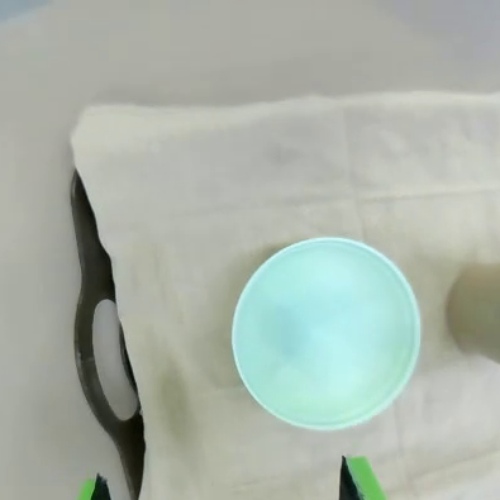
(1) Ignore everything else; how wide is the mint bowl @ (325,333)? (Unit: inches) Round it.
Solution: Around 5 in
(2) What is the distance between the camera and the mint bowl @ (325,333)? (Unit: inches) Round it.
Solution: Around 12 in
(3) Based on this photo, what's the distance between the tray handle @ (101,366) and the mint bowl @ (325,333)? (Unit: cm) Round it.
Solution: Around 16 cm
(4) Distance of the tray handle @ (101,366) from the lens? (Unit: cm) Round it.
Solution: Around 32 cm
